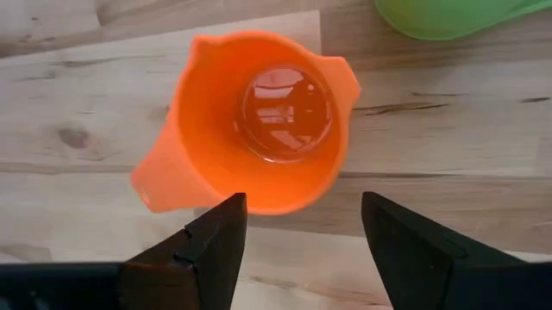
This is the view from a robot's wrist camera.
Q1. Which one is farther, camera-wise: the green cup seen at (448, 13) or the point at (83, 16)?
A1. The point at (83, 16), by depth.

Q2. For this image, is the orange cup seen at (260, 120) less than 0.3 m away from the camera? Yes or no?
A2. Yes

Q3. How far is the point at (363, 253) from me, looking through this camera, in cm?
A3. Depth: 18.2 cm.

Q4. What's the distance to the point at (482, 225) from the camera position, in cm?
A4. The depth is 15.4 cm.

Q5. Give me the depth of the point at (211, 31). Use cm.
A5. The camera is 16.2 cm from the point at (211, 31).

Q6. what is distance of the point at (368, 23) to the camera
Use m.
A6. Approximately 0.137 m.

